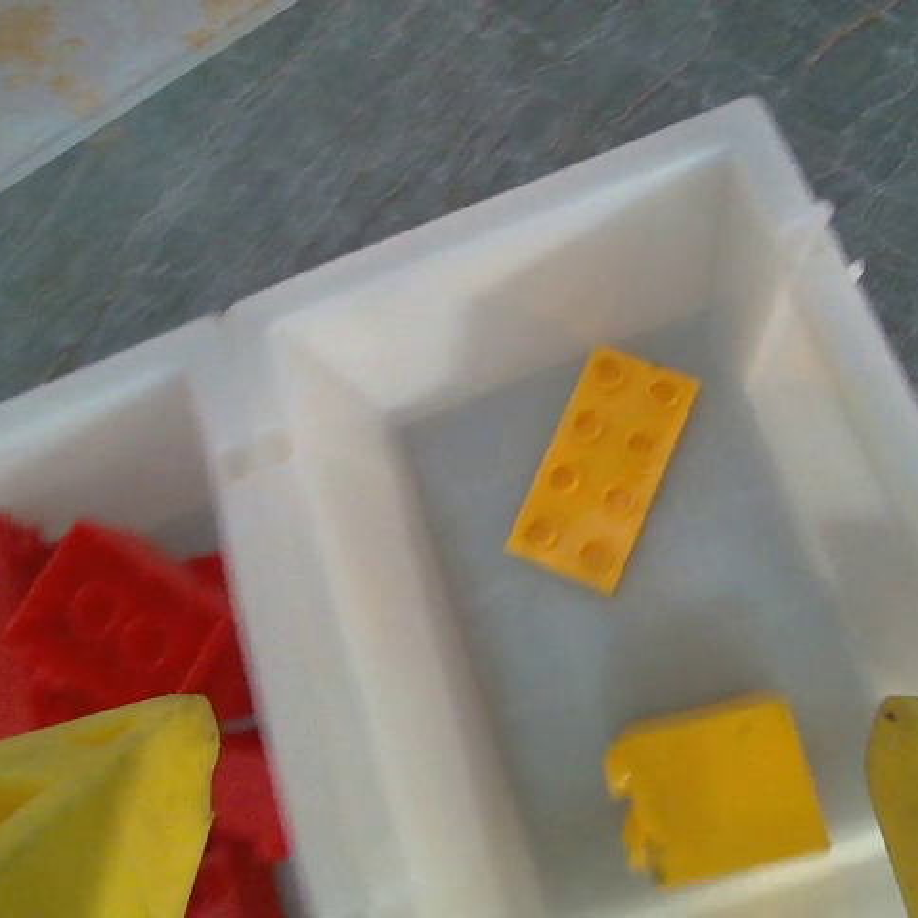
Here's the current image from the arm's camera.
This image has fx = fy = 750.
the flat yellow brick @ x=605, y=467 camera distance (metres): 0.205
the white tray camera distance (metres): 0.141
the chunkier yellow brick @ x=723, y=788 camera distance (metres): 0.162
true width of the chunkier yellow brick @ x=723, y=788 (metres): 0.041
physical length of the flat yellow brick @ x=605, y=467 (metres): 0.064
